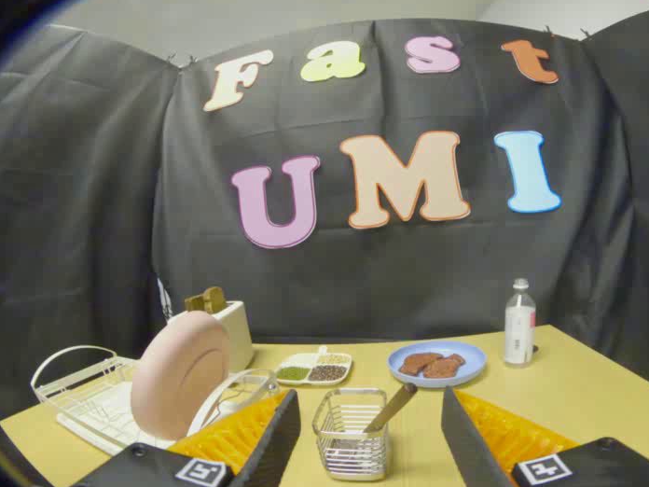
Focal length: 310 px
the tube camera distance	Not in frame
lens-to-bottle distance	465 millimeters
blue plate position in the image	x=437, y=362
